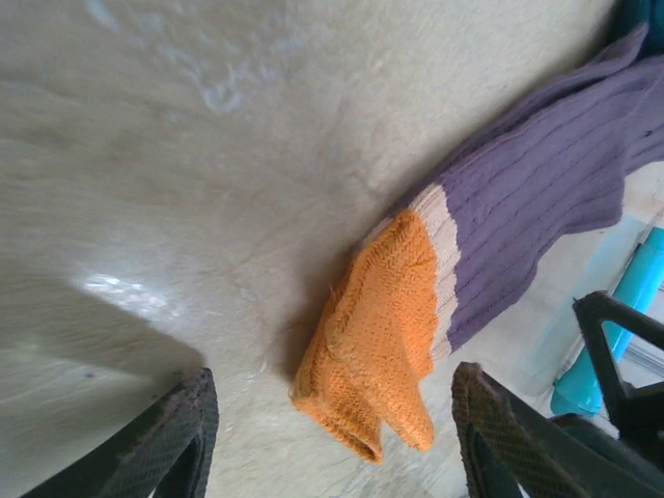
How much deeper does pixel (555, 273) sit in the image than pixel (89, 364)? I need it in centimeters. 18.5
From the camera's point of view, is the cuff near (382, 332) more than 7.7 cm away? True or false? true
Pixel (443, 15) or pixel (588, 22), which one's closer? pixel (443, 15)
